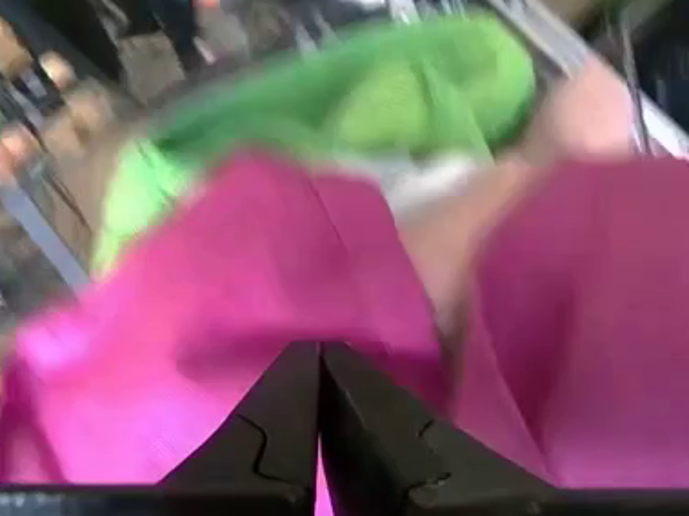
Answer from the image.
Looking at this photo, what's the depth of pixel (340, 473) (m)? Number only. 0.084
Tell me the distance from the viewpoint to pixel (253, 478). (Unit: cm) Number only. 5.8
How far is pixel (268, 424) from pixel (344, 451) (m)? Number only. 0.016
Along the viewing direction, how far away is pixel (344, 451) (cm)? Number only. 8.2
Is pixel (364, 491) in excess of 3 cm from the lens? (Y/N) Y
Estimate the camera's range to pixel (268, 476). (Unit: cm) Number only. 5.8
